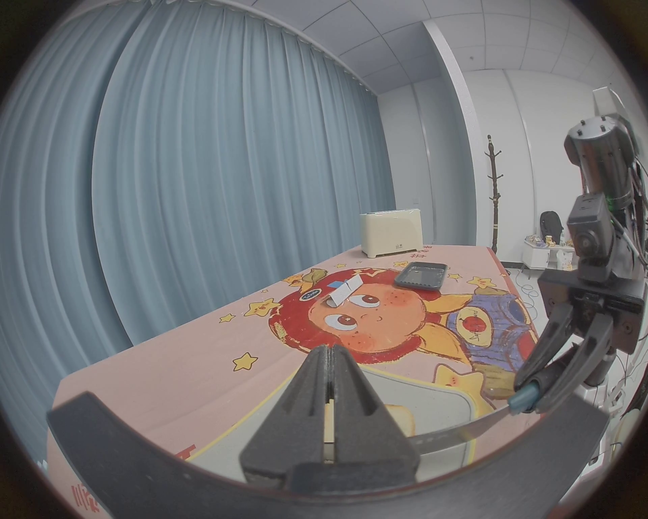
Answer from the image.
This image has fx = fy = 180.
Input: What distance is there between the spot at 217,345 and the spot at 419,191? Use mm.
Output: 2886 mm
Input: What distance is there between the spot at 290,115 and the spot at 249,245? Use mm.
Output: 1011 mm
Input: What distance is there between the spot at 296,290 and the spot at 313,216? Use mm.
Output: 974 mm
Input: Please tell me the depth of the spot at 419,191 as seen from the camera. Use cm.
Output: 234.3 cm
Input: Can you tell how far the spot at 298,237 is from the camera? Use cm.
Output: 126.4 cm
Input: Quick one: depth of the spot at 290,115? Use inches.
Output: 41.8 in
